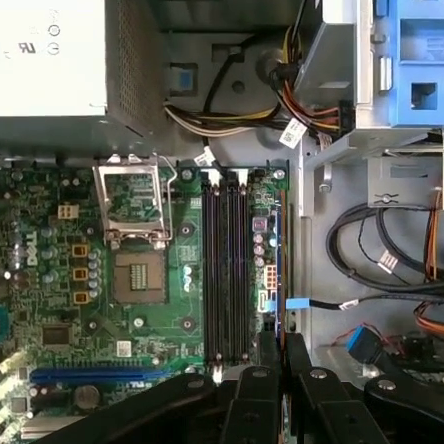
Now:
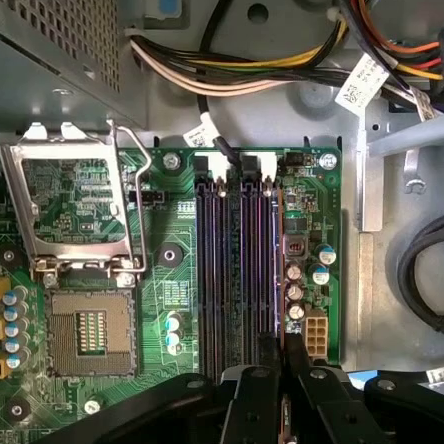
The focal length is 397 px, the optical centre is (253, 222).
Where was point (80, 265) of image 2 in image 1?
[133, 235]
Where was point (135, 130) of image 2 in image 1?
[166, 156]
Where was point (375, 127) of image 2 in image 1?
[308, 153]
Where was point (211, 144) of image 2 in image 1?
[210, 164]
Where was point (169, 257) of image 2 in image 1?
[185, 231]
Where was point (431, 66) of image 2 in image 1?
[333, 121]
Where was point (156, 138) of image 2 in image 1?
[177, 161]
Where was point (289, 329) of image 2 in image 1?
[256, 274]
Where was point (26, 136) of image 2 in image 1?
[109, 161]
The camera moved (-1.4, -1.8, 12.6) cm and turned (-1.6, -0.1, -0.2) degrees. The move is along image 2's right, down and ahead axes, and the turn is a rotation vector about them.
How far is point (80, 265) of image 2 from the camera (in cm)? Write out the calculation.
Match in image 1: (133, 235)
Lens distortion: small
Without the rotation = (133, 235) rotated by (1.6, 0.1, 0.2) degrees = (134, 223)
Parallax in x = 134 − 80 = 54 px
Pixels from centre = 134 − 253 = -119 px
Depth = (focal length × move right − pixels from centre × move ahead) / parallax = (397 × (-1.4) − (-119) × 12.6) / 54 = (-555.8 − (-1499.4)) / 54 = 943.6 / 54 = 17.5 cm
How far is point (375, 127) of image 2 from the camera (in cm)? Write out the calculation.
Match in image 1: (308, 153)
Lens distortion: small
Without the rotation = (308, 153) rotated by (1.6, 0.1, 0.2) degrees = (309, 142)
Parallax in x = 309 − 375 = -66 px
Pixels from centre = 309 − 253 = 56 px
Depth = (focal length × move right − pixels from centre × move ahead) / parallax = (397 × (-1.4) − 56 × 12.6) / (-66) = (-555.8 − 705.6) / (-66) = -1261.4 / (-66) = 19.1 cm
